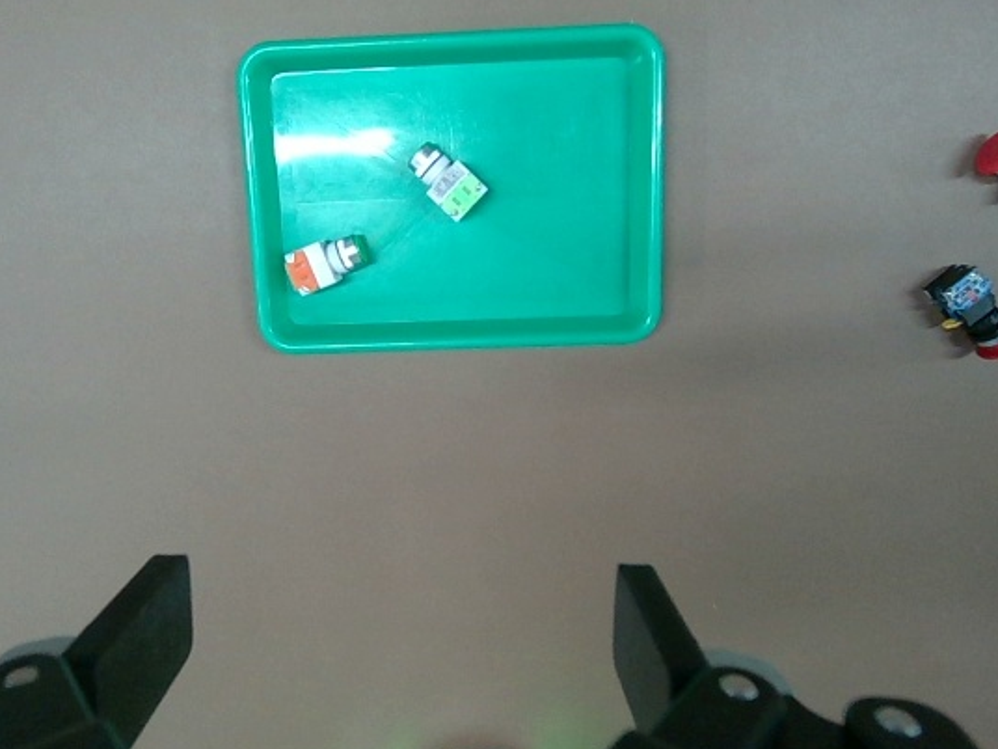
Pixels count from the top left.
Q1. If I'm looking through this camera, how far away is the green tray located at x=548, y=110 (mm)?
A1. Maybe 593 mm.

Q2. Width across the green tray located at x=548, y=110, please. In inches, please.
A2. About 13.3 in across.

